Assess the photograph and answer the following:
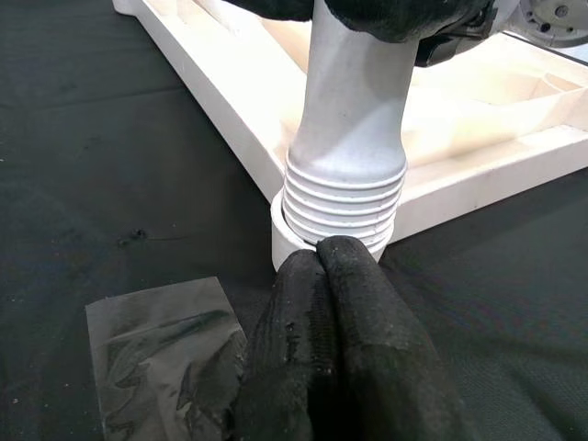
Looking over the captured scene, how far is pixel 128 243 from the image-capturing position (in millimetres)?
199

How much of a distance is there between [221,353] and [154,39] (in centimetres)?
36.5

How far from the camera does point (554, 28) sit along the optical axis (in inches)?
7.90

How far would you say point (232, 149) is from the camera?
0.844ft

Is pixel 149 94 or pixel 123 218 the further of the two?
pixel 149 94

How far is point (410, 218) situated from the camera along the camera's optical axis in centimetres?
20.5

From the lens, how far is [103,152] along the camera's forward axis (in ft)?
0.847

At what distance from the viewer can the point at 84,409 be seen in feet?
0.449

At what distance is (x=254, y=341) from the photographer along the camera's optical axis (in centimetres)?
6.4

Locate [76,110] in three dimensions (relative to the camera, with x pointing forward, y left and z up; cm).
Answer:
(29.7, 17.5, 8.3)

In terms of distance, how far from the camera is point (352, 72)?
0.113 meters

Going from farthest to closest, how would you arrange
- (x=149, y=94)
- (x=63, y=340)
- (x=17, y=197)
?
(x=149, y=94)
(x=17, y=197)
(x=63, y=340)

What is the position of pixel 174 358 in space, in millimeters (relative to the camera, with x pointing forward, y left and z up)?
(152, 50, -58)

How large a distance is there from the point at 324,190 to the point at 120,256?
0.387 ft

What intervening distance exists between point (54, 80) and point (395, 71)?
33.4cm

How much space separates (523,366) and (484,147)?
0.537ft

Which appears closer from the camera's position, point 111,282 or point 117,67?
point 111,282

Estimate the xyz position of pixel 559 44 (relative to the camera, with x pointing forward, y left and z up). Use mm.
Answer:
(205, -141, 93)

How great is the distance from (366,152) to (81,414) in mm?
139

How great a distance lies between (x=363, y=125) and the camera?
12.4 centimetres

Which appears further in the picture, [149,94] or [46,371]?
[149,94]

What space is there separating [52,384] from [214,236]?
3.82 inches

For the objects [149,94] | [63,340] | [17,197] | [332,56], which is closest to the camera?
[332,56]
